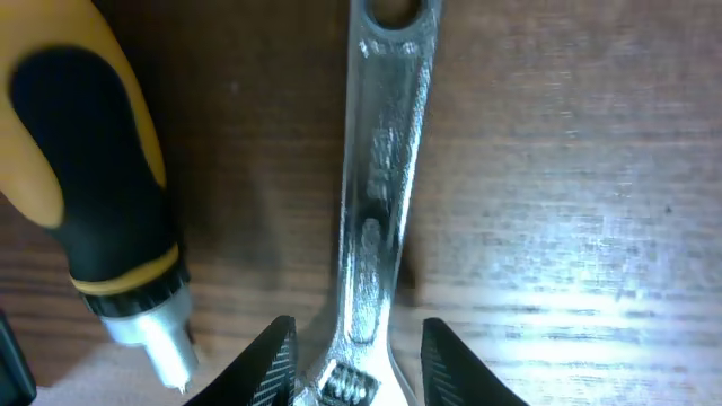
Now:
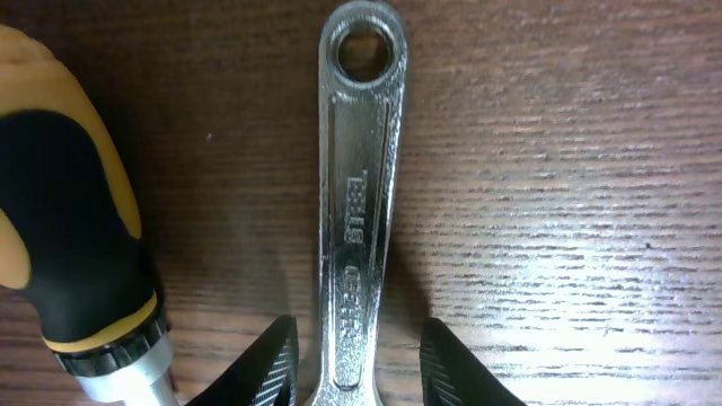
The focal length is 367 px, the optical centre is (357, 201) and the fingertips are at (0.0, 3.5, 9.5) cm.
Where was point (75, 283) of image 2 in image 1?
[101, 227]
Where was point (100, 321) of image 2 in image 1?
[124, 265]
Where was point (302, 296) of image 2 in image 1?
[321, 251]
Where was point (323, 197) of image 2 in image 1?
[346, 151]
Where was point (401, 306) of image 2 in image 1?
[418, 263]
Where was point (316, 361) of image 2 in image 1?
[330, 316]
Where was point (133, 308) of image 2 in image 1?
[155, 254]
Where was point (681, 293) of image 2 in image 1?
[697, 258]
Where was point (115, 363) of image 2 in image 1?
[138, 306]
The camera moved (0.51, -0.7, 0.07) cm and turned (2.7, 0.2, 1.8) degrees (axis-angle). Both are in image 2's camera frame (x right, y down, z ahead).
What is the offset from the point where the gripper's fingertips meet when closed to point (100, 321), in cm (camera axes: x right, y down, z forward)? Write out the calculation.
Match in image 1: (124, 265)
Lens distortion: small
Without the rotation = (124, 265) rotated by (-2.7, -0.2, -1.8) degrees = (122, 291)
Disparity in y = 291 - 321 = -30 px
Pixels from centre = 291 - 201 = 90 px
Depth = (focal length · move down - pixels from centre · move ahead) / disparity = (367 · (-0.7) - 90 · 0.07) / (-30) = (-256.9 - 6.3) / (-30) = -263.2 / (-30) = 8.8 cm
Right of the camera = (x - centre x) · depth / focal length = (100 - 357) · 8.8 / 367 = -6.2 cm
Down from the camera = (y - centre y) · depth / focal length = (321 - 201) · 8.8 / 367 = 2.9 cm
Offset = (right, down, depth) - fingertips = (-6.2, 2.9, 8.8) - (0.0, 3.5, 9.5) = (-6.2, -0.6, -0.7) cm
Between the fingers? no
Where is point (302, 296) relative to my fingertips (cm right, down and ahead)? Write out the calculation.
Match in image 1: (321, 251)
Lens distortion: small
Without the rotation = (321, 251) rotated by (-2.7, -0.2, -1.8) degrees = (321, 270)
Disparity in y = 270 - 296 = -26 px
Pixels from centre = 270 - 201 = 69 px
Depth = (focal length · move down - pixels from centre · move ahead) / disparity = (367 · (-0.7) - 69 · 0.07) / (-26) = (-256.9 - 4.83) / (-26) = -261.73 / (-26) = 10.1 cm
Right of the camera = (x - centre x) · depth / focal length = (302 - 357) · 10.1 / 367 = -1.5 cm
Down from the camera = (y - centre y) · depth / focal length = (296 - 201) · 10.1 / 367 = 2.6 cm
Offset = (right, down, depth) - fingertips = (-1.5, 2.6, 10.1) - (0.0, 3.5, 9.5) = (-1.5, -0.9, 0.6) cm
Between the fingers? maybe
